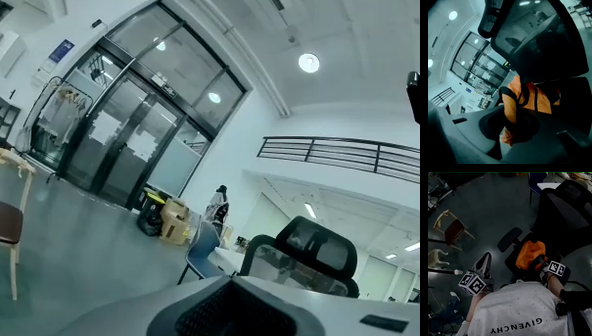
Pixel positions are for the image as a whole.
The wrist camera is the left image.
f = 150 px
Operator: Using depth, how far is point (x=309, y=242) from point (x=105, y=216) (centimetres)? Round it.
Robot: Approximately 267cm.
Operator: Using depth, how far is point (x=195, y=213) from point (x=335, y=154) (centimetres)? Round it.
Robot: Approximately 320cm.
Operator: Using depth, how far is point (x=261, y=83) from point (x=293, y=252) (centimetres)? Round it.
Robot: Approximately 447cm.
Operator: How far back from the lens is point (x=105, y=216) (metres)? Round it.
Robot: Approximately 2.07m.
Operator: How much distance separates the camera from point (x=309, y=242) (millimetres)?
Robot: Approximately 443mm.
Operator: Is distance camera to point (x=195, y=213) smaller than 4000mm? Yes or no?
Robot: Yes.
